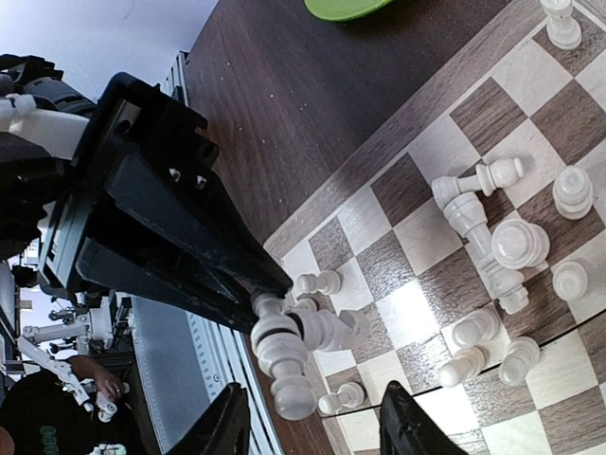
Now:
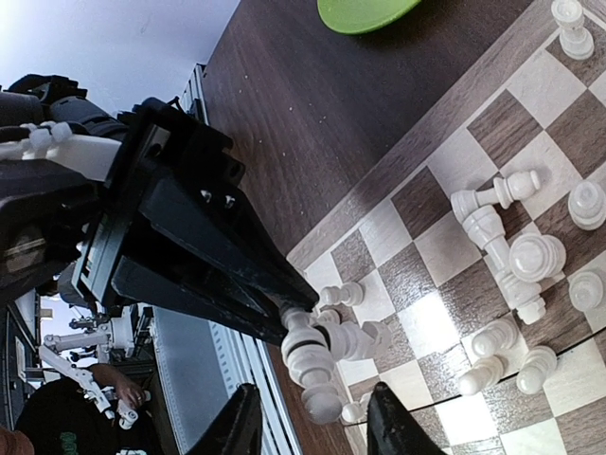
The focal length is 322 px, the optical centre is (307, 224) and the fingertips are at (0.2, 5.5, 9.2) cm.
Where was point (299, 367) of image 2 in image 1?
[269, 357]
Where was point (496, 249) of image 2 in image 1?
[478, 237]
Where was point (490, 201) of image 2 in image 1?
[473, 188]
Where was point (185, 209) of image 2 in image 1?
[150, 187]
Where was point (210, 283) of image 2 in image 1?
[180, 270]
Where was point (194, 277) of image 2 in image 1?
[163, 261]
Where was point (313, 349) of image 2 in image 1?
[285, 337]
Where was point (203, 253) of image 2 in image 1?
[169, 234]
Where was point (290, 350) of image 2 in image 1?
[259, 338]
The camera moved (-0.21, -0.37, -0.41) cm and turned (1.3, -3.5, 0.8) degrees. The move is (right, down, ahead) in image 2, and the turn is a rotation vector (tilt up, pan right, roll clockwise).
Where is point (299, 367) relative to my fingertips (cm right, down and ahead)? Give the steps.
Same point in image 1: (269, 357)
Lens distortion: small
Without the rotation = (269, 357) rotated by (-1.3, 3.5, -0.8) degrees = (290, 365)
Parallax in x = 290 - 299 = -9 px, too small to triangulate
Estimated depth ~ 9.9 cm
Right of the camera ~ -0.3 cm
Down from the camera ~ 4.7 cm
From the fingertips = (right, down, depth) - fingertips = (-0.3, 4.7, 9.9) - (0.2, 5.5, 9.2) = (-0.5, -0.8, 0.7) cm
Between the fingers? maybe
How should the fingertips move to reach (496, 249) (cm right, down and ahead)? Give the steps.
Same point in image 1: (478, 237)
Lens distortion: too large to triangulate
Estimated depth ~ 12.1 cm
Right of the camera ~ 8.1 cm
Down from the camera ~ 1.1 cm
From the fingertips = (right, down, depth) - fingertips = (8.1, 1.1, 12.1) - (0.2, 5.5, 9.2) = (7.9, -4.4, 2.9) cm
Between the fingers? no
